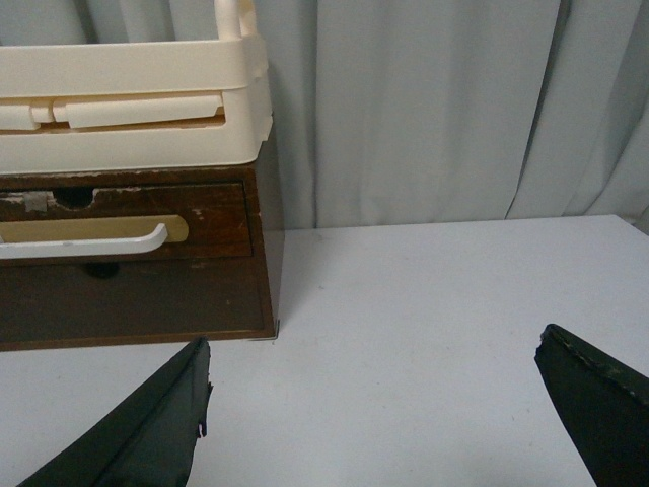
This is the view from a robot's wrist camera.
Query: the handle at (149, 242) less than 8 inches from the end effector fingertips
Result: no
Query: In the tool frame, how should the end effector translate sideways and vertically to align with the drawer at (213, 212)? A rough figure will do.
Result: left 0.12 meters, down 0.10 meters
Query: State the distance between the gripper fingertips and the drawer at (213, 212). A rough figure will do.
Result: 0.32 meters
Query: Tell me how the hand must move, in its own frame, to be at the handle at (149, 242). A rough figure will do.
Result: left 0.17 meters, down 0.11 meters, forward 0.25 meters
